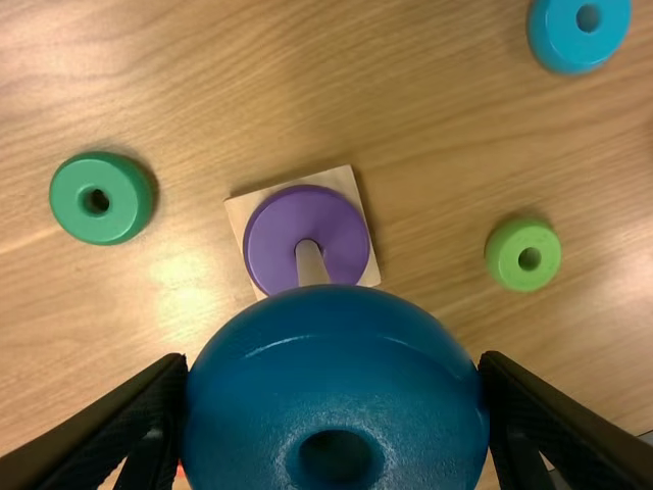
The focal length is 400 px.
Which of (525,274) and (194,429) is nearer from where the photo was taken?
(194,429)

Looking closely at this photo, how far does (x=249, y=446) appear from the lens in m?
0.08

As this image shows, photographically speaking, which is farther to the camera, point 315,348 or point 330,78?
point 330,78

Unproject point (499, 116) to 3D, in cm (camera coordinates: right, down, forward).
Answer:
(11.7, -8.7, 27.4)

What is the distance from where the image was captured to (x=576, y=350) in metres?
0.33

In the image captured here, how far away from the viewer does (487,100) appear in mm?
271

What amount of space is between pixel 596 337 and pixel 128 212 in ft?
1.20

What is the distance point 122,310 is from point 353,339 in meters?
0.25

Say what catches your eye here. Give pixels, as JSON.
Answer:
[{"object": "dark blue ring", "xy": [255, 408]}]

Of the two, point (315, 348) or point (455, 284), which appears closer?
point (315, 348)

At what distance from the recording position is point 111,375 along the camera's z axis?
28.6cm

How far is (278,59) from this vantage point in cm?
25.0

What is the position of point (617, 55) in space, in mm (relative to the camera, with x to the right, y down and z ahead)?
(200, -130, 274)

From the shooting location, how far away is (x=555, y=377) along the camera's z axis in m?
0.33

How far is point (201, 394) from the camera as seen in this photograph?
7.7 cm

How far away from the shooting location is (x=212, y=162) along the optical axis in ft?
0.85

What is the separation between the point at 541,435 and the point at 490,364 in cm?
2.1
